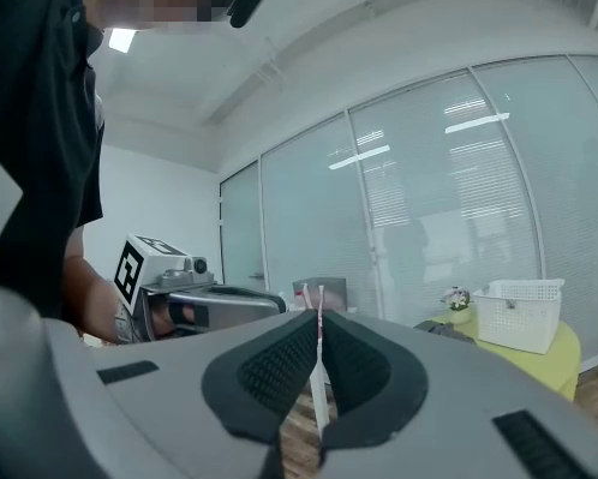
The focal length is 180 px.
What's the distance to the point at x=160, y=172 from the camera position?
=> 1.96 meters
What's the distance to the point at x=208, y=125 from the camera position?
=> 2.47 meters
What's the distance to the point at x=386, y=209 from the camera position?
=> 1.14 meters
